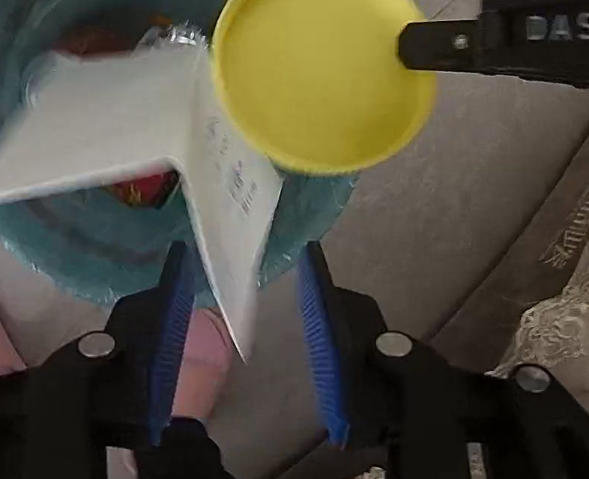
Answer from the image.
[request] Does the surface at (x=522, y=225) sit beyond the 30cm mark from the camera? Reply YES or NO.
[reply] YES.
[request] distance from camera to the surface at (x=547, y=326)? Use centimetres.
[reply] 39.8
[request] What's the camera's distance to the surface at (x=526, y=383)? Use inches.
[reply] 3.0
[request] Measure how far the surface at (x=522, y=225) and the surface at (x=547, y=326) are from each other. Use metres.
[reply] 0.301
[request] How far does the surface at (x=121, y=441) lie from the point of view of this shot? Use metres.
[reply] 0.068
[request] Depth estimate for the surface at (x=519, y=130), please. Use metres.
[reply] 0.622
